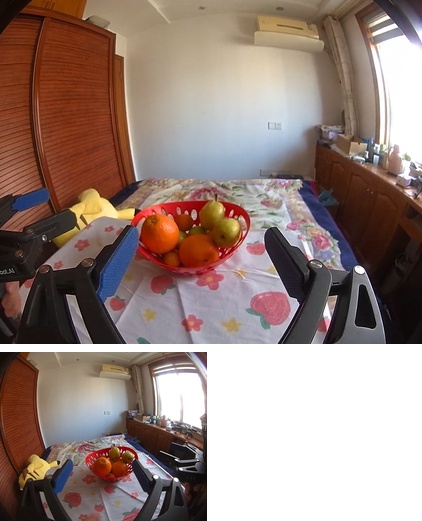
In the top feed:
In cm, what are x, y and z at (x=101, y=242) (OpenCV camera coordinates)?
(-31.2, 20.0, 39.1)

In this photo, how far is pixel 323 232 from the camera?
0.752 m

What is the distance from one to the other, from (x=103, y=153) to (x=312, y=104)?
7.520 ft

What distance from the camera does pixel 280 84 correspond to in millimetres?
1782

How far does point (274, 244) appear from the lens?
93mm

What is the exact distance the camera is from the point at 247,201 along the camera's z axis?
1.167m

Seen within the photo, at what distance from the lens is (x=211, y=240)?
315 mm

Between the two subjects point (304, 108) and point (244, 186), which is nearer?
point (244, 186)

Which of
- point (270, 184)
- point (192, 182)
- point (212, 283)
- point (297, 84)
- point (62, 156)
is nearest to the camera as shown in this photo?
point (212, 283)

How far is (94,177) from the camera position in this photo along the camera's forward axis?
3.225ft

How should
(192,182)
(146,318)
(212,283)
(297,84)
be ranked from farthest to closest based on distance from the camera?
(297,84), (192,182), (212,283), (146,318)

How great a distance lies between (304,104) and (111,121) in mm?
2096

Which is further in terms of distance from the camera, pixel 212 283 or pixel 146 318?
pixel 212 283

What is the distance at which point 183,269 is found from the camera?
23.6 cm

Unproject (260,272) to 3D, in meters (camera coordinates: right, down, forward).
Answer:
(0.107, 0.209, 0.309)

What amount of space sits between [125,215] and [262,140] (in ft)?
5.766

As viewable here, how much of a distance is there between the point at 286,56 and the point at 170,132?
1.835 m

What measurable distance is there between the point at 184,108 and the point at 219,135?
0.569 metres

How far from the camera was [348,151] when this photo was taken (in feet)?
4.101

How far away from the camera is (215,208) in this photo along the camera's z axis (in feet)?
1.263

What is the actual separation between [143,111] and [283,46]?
6.689 feet

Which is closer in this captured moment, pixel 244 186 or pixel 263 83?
pixel 244 186

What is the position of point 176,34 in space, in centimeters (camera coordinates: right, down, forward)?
(-41.7, -182.7, 171.1)
